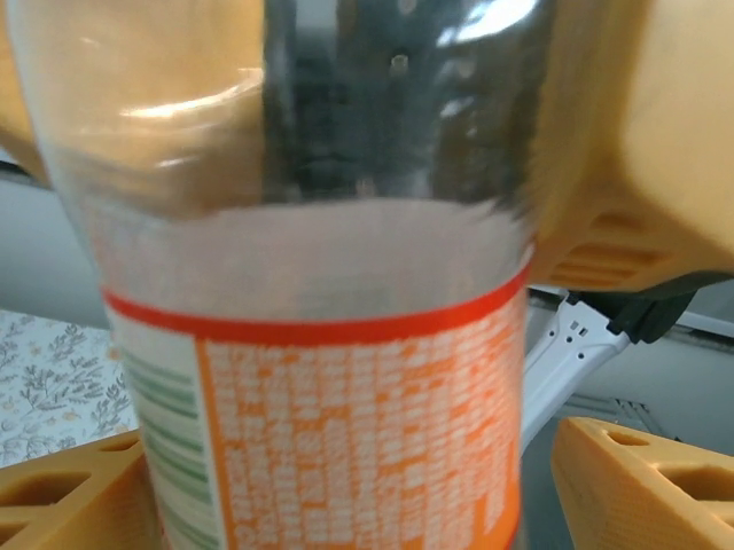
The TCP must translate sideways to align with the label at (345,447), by 0.003 meters to the left.
